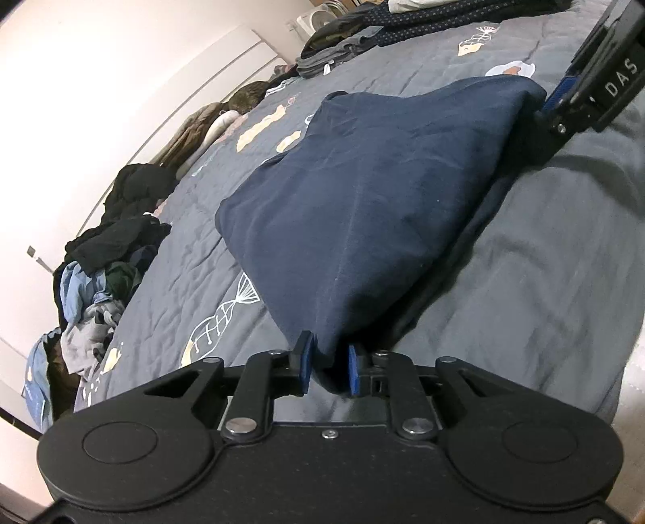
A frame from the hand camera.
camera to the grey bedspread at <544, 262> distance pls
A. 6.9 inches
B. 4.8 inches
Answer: B.
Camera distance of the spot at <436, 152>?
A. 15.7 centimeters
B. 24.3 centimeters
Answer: A.
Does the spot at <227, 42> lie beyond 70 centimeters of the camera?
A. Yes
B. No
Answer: A.
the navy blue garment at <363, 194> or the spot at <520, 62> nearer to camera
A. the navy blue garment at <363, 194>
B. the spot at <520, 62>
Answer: A.
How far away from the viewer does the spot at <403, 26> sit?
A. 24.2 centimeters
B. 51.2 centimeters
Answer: B.
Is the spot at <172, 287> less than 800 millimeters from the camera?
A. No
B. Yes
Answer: B.
